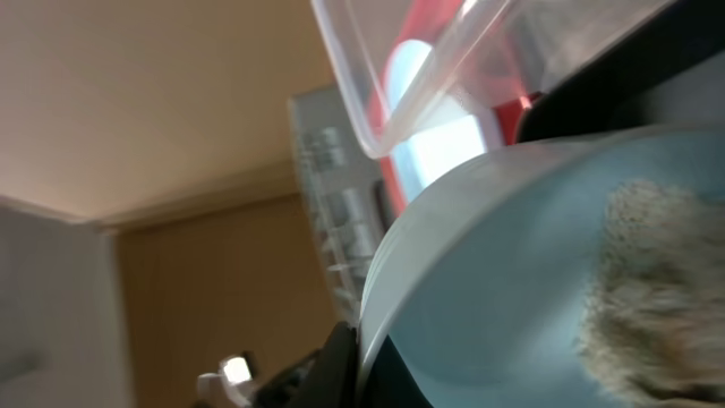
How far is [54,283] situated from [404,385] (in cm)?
282.3

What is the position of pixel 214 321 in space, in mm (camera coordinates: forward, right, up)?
(1056, -416, -341)

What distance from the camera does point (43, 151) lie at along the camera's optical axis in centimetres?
68.1

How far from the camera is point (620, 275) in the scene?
0.425ft

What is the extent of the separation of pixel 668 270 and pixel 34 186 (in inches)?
41.34

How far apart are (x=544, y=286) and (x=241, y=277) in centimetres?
106.4

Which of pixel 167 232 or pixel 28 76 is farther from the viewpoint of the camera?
pixel 167 232

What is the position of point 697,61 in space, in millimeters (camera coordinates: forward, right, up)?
(121, 112, 47)

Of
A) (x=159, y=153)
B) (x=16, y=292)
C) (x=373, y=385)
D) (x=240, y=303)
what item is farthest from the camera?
(x=16, y=292)

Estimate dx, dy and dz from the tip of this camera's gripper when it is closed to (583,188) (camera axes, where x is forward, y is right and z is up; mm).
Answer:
(29, 76, 40)

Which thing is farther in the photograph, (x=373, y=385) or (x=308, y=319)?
(x=308, y=319)

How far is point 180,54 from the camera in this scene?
562mm

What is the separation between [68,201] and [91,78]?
0.510 metres

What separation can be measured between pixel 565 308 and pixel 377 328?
0.328ft

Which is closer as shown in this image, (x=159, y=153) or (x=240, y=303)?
(x=159, y=153)

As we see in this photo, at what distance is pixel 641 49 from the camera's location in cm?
11.4

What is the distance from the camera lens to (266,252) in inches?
44.34

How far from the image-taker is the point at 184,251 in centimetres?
109.8

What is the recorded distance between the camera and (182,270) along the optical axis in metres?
1.083

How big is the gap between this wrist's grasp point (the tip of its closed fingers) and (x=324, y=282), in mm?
1060

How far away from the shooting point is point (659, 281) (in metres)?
0.125

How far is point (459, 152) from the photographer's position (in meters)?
0.289

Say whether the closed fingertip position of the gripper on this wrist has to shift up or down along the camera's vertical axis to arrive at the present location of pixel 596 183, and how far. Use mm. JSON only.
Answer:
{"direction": "up", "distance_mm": 42}

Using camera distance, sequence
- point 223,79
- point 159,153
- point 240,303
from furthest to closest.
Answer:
point 240,303
point 159,153
point 223,79

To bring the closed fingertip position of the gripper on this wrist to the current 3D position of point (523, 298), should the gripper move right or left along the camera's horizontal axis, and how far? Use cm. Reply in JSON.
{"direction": "right", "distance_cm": 6.4}

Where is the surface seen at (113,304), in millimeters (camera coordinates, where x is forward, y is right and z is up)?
(1045, -703, -290)

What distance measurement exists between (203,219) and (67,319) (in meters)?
1.732
